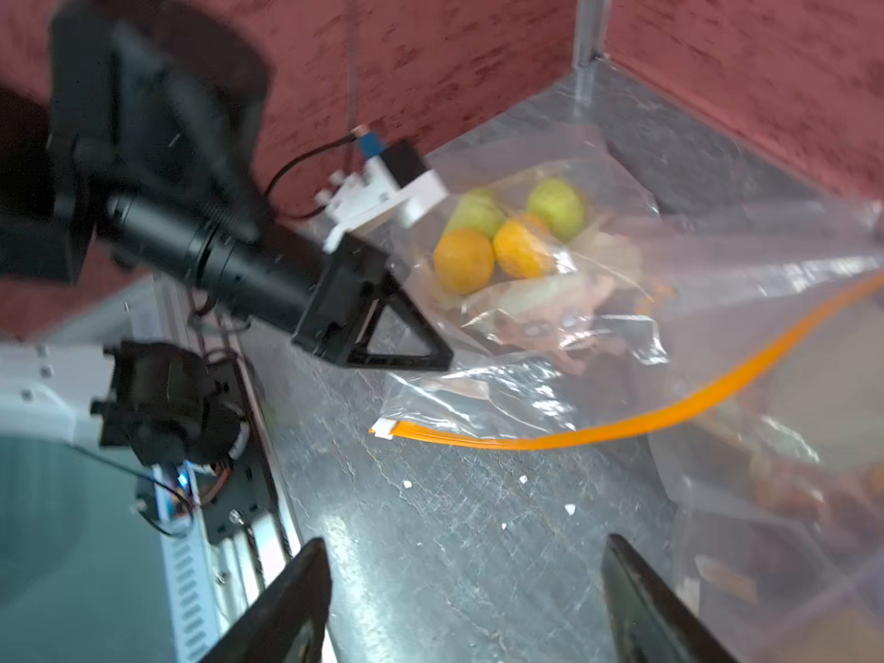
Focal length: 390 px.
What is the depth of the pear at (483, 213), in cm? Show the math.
True span: about 6.4 cm
Edges: (453, 210), (505, 216)
Span in pixels = sqrt((505 - 453)^2 + (216 - 210)^2) = 52 px
Depth = focal length * true span / span in pixels = 390 * 6.4 / 52 = 48.0 cm
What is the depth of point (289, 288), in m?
0.21
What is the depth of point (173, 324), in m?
0.53
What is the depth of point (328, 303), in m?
0.21
